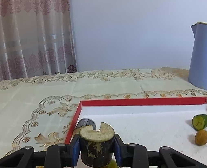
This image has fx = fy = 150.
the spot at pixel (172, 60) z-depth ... 106.5 cm
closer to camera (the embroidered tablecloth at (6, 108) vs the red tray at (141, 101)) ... the red tray
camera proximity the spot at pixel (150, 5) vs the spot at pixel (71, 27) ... the spot at pixel (150, 5)
